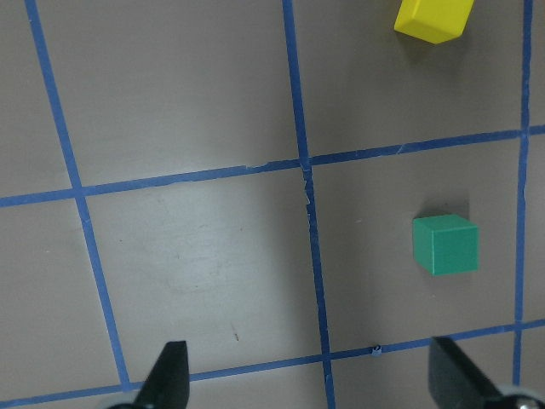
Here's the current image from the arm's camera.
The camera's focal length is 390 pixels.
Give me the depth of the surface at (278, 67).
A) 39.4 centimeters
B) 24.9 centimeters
A) 39.4 centimeters
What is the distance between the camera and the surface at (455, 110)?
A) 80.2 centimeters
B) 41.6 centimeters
B) 41.6 centimeters
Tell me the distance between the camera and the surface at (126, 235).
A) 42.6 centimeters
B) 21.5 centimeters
A) 42.6 centimeters
